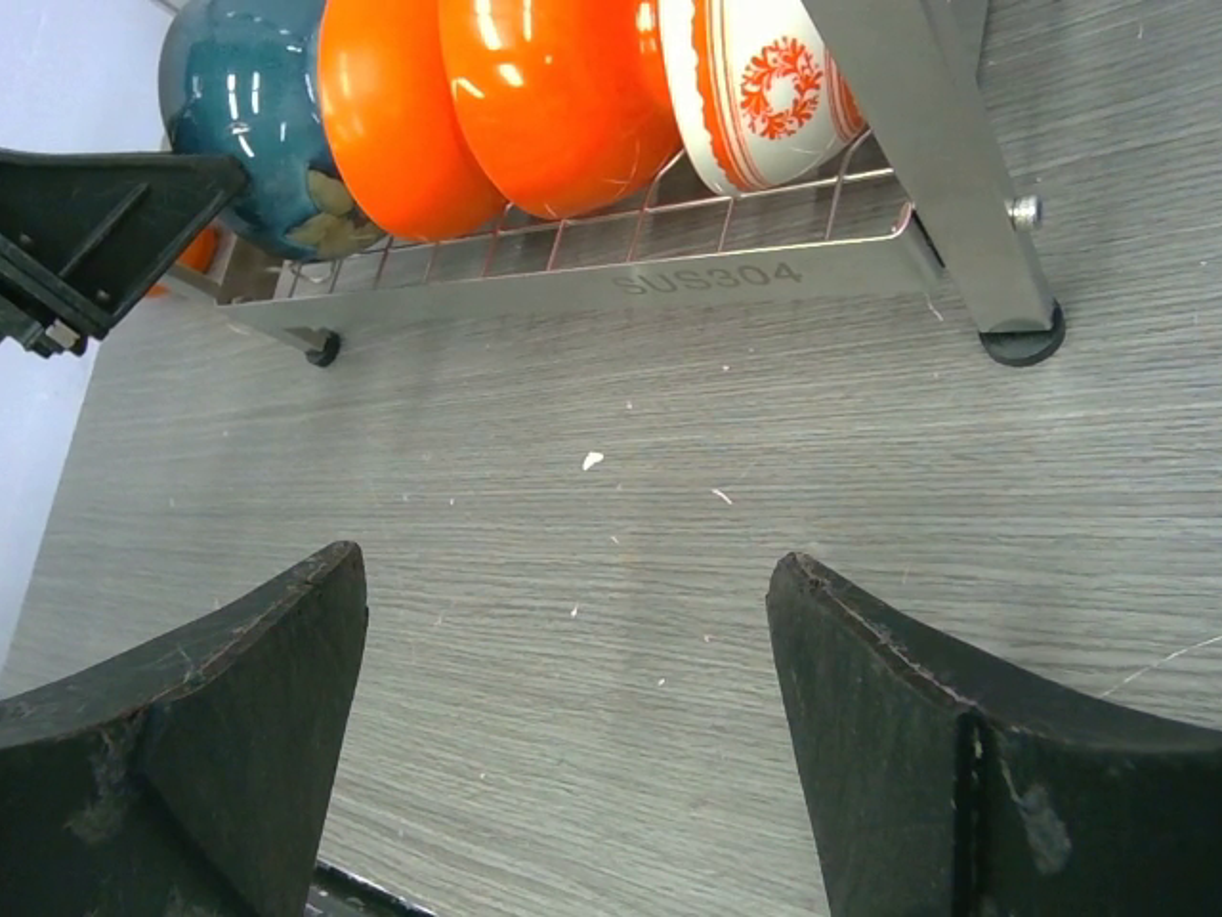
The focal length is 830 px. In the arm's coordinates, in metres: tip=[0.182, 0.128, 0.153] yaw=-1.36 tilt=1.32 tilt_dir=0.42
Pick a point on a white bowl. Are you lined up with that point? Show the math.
White bowl: at (768, 119)
Spot straight below the gripper: (860, 661)
Gap right in the image ≈ 0.030 m (measured in the arm's xy plane; from this camera angle, the point appears left of the landing spot)
Gap up in the image ≈ 0.121 m
Image right, in the arm's axes = (cos(yaw), sin(yaw)) = (cos(-1.36), sin(-1.36)) = (0.209, -0.978)
Image up, in the arm's axes = (-sin(yaw), cos(yaw)) = (0.978, 0.209)
Move = gap right × image right + gap up × image up = 0.030 × (0.209, -0.978) + 0.121 × (0.978, 0.209) = (0.125, -0.004) m
New position = tip + move = (0.182, 0.128) + (0.125, -0.004) = (0.307, 0.124) m
Length of the move = √(0.125² + (-0.004)²) = 0.125 m
Lined up (within 0.02 m)? 0.125 ≥ 0.02, so no
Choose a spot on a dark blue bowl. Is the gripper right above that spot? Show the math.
Dark blue bowl: at (239, 109)
Spot straight below the gripper: (860, 661)
Gap right in the image ≈ -0.170 m
Gap up in the image ≈ 0.214 m
Image right, in the arm's axes = (cos(yaw), sin(yaw)) = (cos(-1.36), sin(-1.36)) = (0.209, -0.978)
Image up, in the arm's axes = (-sin(yaw), cos(yaw)) = (0.978, 0.209)
Move = gap right × image right + gap up × image up = -0.170 × (0.209, -0.978) + 0.214 × (0.978, 0.209) = (0.174, 0.211) m
New position = tip + move = (0.182, 0.128) + (0.174, 0.211) = (0.356, 0.339) m
Length of the move = √(0.174² + 0.211²) = 0.273 m
Lined up (within 0.02 m)? 0.273 ≥ 0.02, so no
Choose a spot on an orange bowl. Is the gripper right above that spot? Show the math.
Orange bowl: at (554, 62)
Spot straight below the gripper: (860, 661)
Gap right in the image ≈ -0.028 m
Gap up in the image ≈ 0.165 m
Image right, in the arm's axes = (cos(yaw), sin(yaw)) = (cos(-1.36), sin(-1.36)) = (0.209, -0.978)
Image up, in the arm's axes = (-sin(yaw), cos(yaw)) = (0.978, 0.209)
Move = gap right × image right + gap up × image up = -0.028 × (0.209, -0.978) + 0.165 × (0.978, 0.209) = (0.156, 0.062) m
New position = tip + move = (0.182, 0.128) + (0.156, 0.062) = (0.338, 0.190) m
Length of the move = √(0.156² + 0.062²) = 0.168 m
Lined up (within 0.02 m)? 0.168 ≥ 0.02, so no
